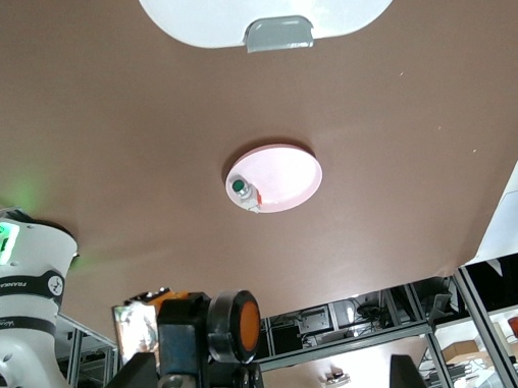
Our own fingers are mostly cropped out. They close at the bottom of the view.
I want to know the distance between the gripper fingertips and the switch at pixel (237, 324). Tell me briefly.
Estimated at 10.1cm.
